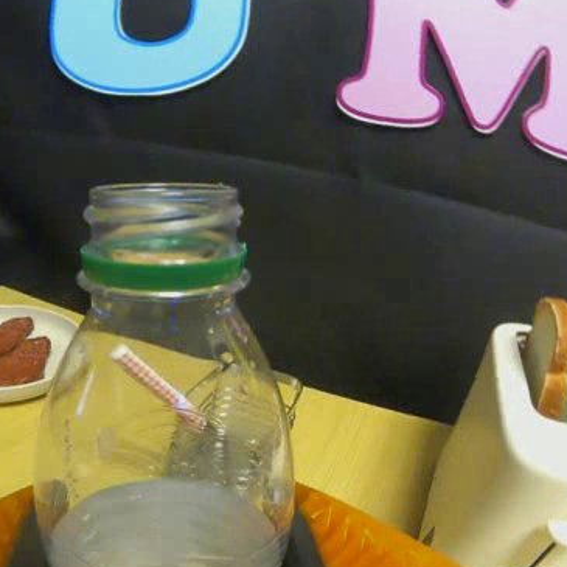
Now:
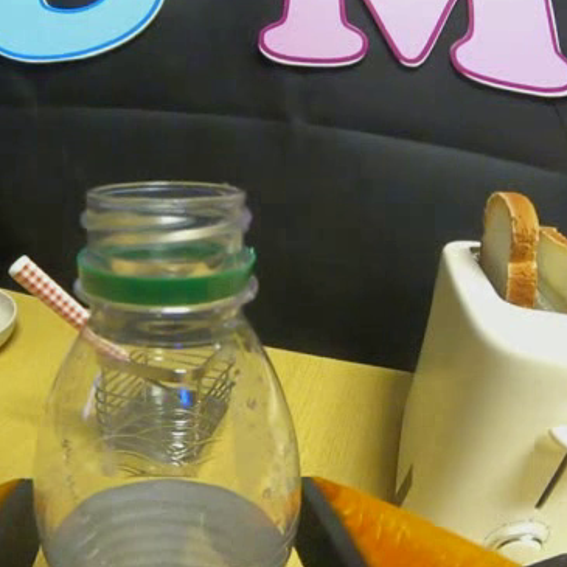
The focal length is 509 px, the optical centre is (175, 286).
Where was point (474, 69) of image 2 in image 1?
[544, 138]
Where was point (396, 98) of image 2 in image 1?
[466, 163]
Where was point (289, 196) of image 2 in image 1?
[348, 249]
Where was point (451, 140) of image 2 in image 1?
[513, 208]
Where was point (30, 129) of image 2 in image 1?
[103, 159]
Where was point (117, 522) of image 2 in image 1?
moved
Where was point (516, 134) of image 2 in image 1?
out of view
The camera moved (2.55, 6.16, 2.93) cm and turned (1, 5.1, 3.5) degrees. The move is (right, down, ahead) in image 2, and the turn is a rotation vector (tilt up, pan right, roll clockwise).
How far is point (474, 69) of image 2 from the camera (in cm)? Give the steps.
In image 1: (544, 138)
Lens distortion: too large to triangulate
Estimated depth ≈ 39.3 cm
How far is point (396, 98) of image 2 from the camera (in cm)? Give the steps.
In image 1: (466, 163)
Lens distortion: too large to triangulate
Estimated depth ≈ 43.5 cm
